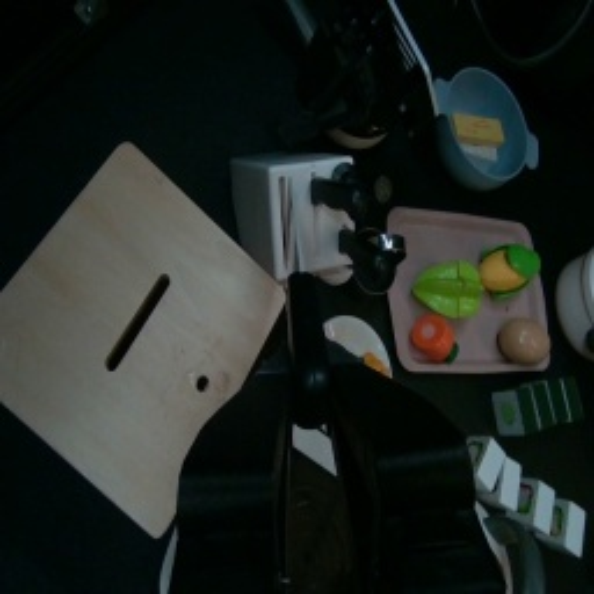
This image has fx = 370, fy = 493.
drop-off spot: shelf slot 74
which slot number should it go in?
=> slot 74
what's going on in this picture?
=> a dim view from above a dark surface with a black gripper, a wooden board, a knife block, a tray of toy food and some other kitchen things.
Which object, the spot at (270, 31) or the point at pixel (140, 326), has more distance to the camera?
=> The spot at (270, 31) is deeper.
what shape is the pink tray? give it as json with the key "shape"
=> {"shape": "rounded rectangle"}
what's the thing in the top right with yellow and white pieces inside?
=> a blue bowl
